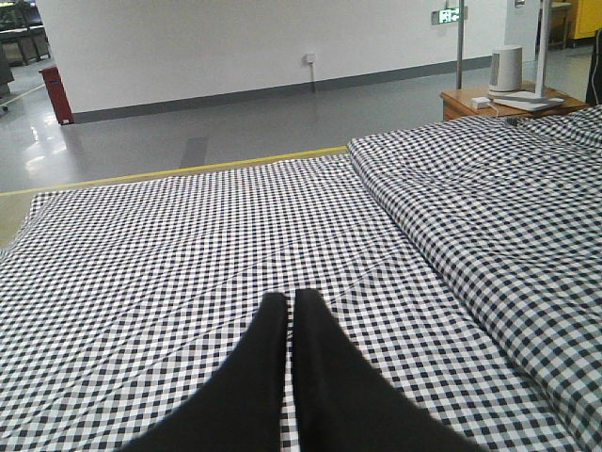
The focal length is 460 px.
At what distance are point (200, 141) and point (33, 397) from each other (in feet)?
9.96

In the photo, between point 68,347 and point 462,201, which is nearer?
point 68,347

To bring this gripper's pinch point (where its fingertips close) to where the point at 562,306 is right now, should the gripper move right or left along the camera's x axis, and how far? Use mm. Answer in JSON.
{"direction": "right", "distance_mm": 371}

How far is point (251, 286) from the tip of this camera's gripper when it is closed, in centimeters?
82.6

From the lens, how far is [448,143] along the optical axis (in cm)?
129.8

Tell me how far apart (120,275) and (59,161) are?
3117mm

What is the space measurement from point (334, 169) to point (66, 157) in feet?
10.08

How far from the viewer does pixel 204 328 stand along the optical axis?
835 mm

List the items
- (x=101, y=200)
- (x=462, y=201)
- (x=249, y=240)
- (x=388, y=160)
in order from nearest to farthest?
(x=462, y=201)
(x=249, y=240)
(x=388, y=160)
(x=101, y=200)

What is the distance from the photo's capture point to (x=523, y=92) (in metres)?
1.87

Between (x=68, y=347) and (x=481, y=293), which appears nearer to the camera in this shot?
(x=481, y=293)

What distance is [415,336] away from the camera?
752 millimetres

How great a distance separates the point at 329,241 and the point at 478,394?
0.48m

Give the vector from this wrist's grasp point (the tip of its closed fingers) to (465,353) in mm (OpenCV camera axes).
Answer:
(259, 189, 585)

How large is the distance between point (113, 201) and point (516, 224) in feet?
3.67

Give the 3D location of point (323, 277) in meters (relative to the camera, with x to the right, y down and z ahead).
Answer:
(0.061, 0.139, 0.928)

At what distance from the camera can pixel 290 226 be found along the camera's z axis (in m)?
1.14

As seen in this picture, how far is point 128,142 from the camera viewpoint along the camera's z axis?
3.90 metres

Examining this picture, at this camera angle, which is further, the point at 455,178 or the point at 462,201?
the point at 455,178

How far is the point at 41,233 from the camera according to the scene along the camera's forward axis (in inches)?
50.90

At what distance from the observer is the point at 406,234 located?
1012 mm

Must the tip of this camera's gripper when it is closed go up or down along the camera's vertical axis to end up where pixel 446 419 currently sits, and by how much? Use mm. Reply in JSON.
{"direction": "down", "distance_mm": 245}

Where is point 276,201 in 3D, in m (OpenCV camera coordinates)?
(-0.045, -0.015, 1.280)

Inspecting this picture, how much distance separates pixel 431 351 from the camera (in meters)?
0.72

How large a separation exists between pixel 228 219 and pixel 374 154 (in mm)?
468

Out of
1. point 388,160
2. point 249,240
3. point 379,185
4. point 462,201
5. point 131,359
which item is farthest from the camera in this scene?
point 388,160

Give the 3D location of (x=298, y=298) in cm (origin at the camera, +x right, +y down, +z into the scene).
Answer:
(0.1, 2.1, 10.9)
